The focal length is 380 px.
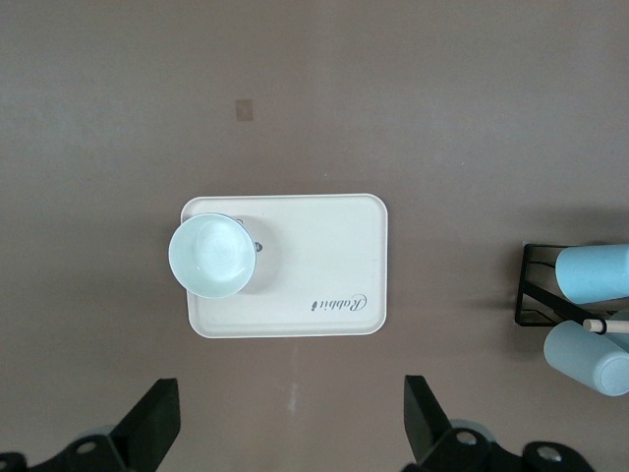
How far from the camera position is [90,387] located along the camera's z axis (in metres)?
0.620

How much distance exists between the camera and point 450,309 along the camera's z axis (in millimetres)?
602

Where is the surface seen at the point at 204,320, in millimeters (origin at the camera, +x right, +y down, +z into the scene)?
(-178, 126, 599)

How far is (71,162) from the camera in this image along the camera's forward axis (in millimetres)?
556

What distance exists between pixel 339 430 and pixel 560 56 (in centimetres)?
66.6

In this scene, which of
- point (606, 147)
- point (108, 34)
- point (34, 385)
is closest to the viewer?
point (108, 34)

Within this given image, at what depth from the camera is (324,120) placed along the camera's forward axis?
1.802ft

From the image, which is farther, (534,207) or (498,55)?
(534,207)

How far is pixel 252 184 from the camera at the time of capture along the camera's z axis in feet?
1.852

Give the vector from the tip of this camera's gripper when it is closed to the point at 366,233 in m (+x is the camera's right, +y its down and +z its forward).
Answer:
(0.083, -0.072, 0.412)

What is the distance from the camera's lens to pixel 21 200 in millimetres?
565

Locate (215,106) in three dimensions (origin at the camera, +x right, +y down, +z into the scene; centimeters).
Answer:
(-14.6, -19.2, 54.4)

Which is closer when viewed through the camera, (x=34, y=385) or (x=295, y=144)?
(x=295, y=144)

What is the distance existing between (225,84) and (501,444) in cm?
73.3

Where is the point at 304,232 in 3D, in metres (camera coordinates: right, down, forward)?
(-0.020, -0.012, 0.576)

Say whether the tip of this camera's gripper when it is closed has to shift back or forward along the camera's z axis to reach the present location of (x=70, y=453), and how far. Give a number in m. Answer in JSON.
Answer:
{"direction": "back", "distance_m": 0.063}

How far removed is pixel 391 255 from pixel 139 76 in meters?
0.450

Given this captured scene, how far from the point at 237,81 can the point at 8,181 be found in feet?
1.221

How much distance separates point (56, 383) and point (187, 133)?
0.462m

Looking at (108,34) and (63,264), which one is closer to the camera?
(108,34)

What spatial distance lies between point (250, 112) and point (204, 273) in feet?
0.801

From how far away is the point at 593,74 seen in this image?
1.778 ft

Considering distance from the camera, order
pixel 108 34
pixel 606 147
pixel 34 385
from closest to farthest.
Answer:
pixel 108 34
pixel 606 147
pixel 34 385

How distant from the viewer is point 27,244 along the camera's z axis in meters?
0.577

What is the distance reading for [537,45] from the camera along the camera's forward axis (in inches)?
21.04

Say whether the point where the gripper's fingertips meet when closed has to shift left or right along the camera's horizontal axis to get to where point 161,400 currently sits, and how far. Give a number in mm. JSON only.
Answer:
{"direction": "left", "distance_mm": 45}

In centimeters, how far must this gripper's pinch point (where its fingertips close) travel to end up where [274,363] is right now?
47.5
